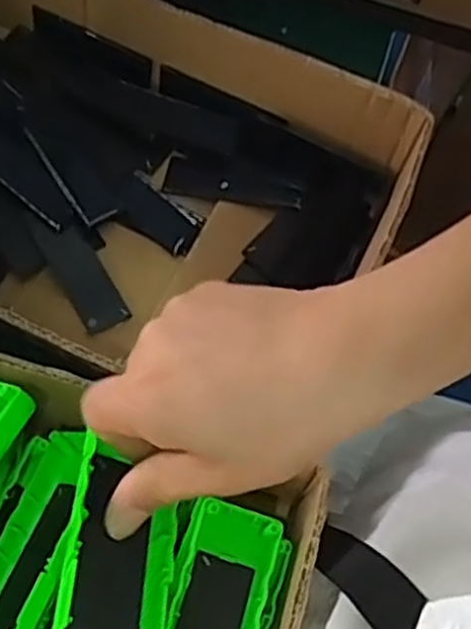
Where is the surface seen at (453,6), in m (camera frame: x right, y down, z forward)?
(0.148, -0.210, 0.585)

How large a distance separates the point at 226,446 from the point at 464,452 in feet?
0.535

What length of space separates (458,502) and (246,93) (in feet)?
0.990

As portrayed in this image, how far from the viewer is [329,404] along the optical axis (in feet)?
0.852

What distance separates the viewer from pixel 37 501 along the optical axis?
387mm

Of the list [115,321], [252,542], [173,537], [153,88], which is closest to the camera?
[173,537]

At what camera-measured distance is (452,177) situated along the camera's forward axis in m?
0.947

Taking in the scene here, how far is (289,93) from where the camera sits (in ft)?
1.674

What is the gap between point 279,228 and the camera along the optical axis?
0.506 m

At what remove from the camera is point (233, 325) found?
273 millimetres

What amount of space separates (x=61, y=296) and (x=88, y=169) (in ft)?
0.309

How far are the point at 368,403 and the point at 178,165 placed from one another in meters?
0.315

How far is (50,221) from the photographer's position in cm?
49.8

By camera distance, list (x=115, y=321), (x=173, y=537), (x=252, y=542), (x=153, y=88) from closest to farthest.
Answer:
(x=173, y=537)
(x=252, y=542)
(x=115, y=321)
(x=153, y=88)

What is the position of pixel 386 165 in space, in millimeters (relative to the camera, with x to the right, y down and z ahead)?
(94, -92, 518)

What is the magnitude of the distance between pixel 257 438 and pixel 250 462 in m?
0.011

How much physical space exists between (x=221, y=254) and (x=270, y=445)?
0.250m

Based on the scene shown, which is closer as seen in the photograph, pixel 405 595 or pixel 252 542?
pixel 405 595

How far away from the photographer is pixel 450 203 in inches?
38.17

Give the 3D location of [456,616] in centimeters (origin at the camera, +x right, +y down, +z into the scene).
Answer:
(6.4, 8.8, 22.2)

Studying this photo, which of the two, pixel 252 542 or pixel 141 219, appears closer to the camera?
pixel 252 542

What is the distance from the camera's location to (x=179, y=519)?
30.3cm

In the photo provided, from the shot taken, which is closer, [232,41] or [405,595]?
[405,595]
